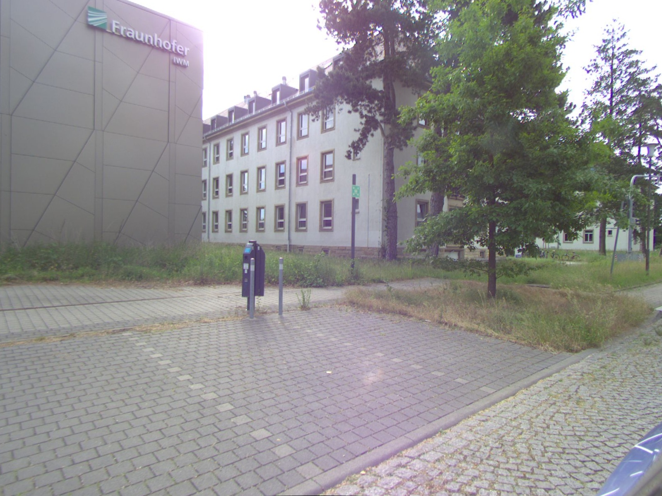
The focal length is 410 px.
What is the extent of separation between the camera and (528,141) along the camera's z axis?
374 inches

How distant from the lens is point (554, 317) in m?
7.46

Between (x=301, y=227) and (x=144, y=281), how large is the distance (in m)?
20.7

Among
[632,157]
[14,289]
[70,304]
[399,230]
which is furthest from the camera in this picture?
[632,157]

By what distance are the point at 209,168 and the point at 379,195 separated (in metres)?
24.5

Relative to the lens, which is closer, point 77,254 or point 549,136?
point 549,136

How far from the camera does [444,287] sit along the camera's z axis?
10.7 metres

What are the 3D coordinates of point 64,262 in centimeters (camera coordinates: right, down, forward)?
(-765, 39, 1155)

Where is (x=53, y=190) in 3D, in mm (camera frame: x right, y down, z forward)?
(-9705, -1923, 14033)

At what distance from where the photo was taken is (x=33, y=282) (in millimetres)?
10494

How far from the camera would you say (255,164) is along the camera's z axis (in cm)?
3664

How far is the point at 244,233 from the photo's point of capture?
38094 millimetres

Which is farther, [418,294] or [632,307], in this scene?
[418,294]

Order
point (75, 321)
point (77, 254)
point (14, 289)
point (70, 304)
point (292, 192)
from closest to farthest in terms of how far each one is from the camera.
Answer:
point (75, 321)
point (70, 304)
point (14, 289)
point (77, 254)
point (292, 192)

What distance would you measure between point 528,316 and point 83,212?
14659mm

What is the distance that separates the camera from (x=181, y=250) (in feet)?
45.7

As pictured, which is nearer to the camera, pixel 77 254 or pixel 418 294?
pixel 418 294

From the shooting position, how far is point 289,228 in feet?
107

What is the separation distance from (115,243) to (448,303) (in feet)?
40.8

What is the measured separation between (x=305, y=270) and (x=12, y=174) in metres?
10.2

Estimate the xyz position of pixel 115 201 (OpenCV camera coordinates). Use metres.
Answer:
(-8.21, -1.72, 15.39)

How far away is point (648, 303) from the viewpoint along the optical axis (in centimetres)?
952

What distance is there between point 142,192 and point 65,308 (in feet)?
30.2
